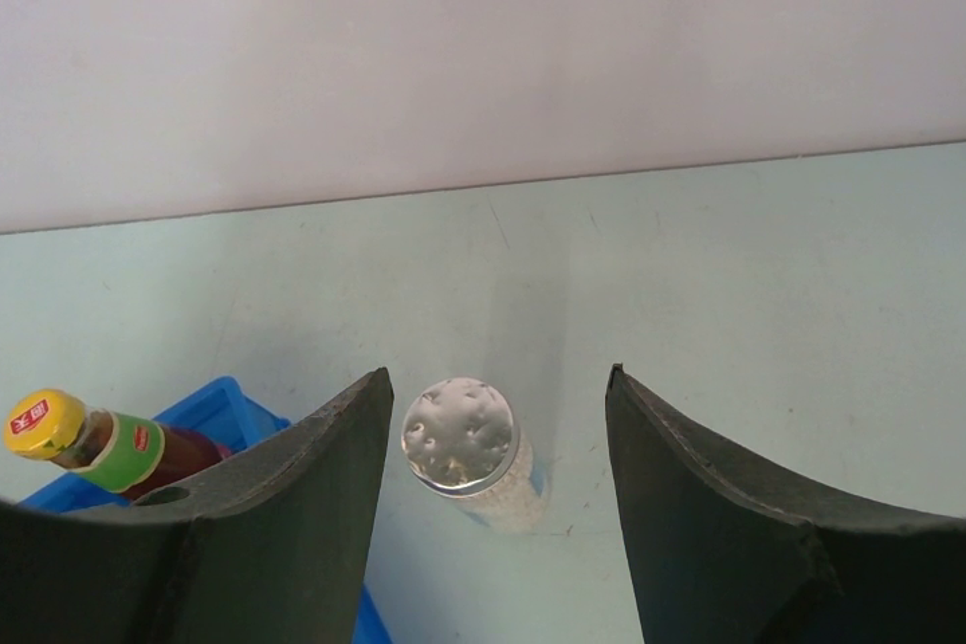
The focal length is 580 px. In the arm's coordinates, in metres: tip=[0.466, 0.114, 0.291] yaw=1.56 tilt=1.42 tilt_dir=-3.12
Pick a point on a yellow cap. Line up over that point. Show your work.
Yellow cap: pixel (46, 423)
Spot straight below the gripper: (580, 549)
Offset right in the picture ~ -0.232 m
Offset up in the picture ~ 0.031 m
Picture right, in the arm's axes = (cos(yaw), sin(yaw)) = (cos(1.56), sin(1.56)) = (0.011, 1.000)
Picture up, in the arm's axes = (-sin(yaw), cos(yaw)) = (-1.000, 0.011)
Move = offset right * picture right + offset up * picture up = -0.232 * (0.011, 1.000) + 0.031 * (-1.000, 0.011) = (-0.034, -0.232) m
New position = tip + move = (0.466, 0.114) + (-0.034, -0.232) = (0.432, -0.118) m
Length of the move = sqrt((-0.034)**2 + (-0.232)**2) = 0.234 m
Lined up already (within 0.02 m)? 0.234 >= 0.02, so no
